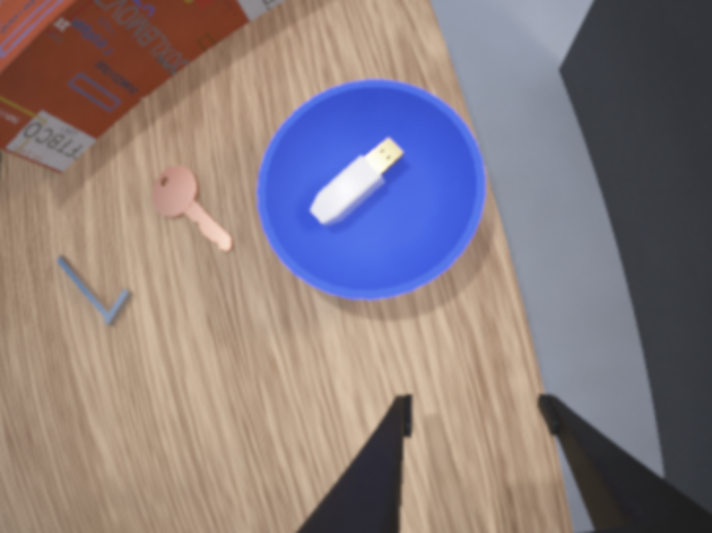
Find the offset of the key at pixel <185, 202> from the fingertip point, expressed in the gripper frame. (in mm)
Left: 114 mm / up: 59 mm / forward: 54 mm.

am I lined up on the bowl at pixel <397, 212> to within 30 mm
No.

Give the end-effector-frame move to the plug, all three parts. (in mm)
Left: 40 mm / up: 64 mm / forward: 41 mm.

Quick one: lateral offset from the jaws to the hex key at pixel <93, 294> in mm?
Left: 161 mm.

